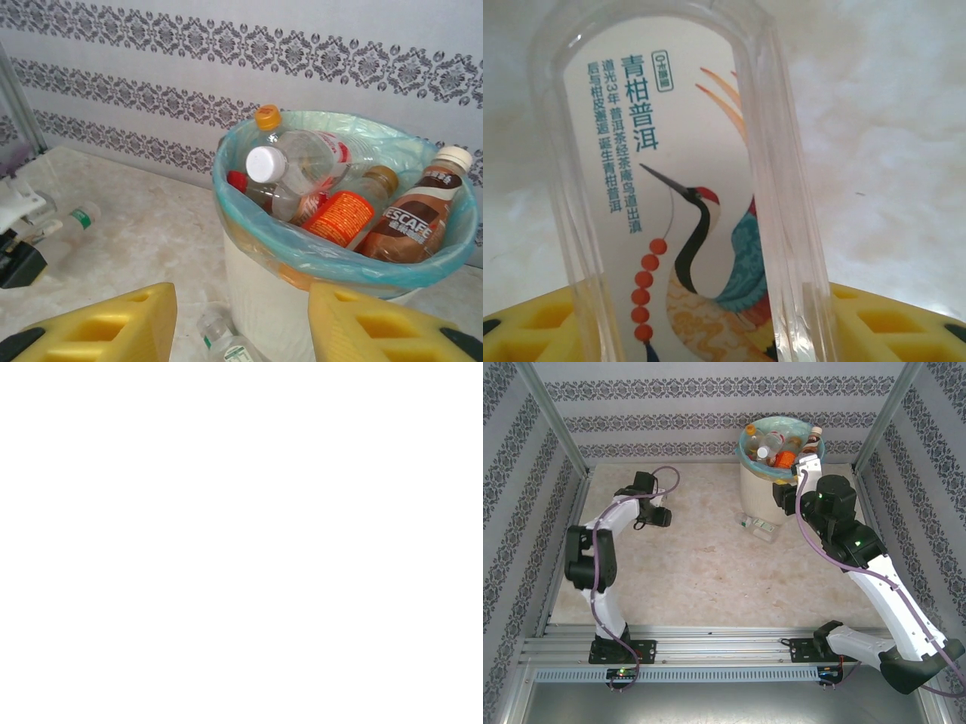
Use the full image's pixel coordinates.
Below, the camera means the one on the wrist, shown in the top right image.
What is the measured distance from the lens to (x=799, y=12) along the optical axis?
6.19 inches

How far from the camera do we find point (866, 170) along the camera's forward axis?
0.533 ft

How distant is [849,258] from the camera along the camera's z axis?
164 mm

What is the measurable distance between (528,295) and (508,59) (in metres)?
0.13

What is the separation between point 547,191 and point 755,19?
0.474ft

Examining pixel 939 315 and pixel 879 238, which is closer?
pixel 939 315

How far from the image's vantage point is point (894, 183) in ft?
0.54

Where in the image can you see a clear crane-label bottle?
[687, 189]

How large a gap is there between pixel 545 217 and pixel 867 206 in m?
0.18

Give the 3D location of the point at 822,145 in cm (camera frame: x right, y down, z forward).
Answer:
(5.6, -2.0, 16.1)

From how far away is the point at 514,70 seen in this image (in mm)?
155

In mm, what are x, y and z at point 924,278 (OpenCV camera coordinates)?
(116, 54, 166)

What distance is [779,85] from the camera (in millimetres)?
158

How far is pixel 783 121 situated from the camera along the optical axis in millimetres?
159

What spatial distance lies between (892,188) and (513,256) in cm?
21.1

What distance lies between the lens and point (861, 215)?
0.16m

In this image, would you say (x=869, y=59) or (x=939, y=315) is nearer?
(x=939, y=315)
